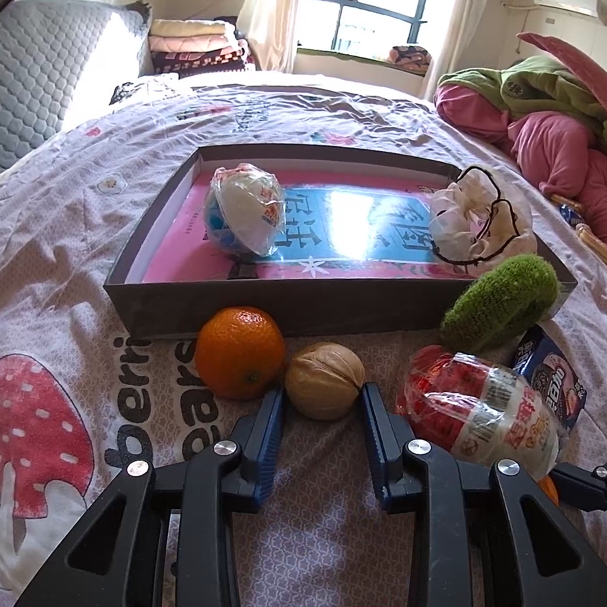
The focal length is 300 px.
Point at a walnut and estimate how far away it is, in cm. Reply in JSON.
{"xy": [324, 381], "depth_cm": 11.0}
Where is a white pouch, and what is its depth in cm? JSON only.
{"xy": [474, 221], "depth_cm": 20.1}
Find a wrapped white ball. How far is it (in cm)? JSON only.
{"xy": [245, 209], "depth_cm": 14.8}
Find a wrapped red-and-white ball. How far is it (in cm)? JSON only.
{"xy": [479, 412], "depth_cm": 8.6}
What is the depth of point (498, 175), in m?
0.20
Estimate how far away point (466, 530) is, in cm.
4.7
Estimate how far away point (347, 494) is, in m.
0.10
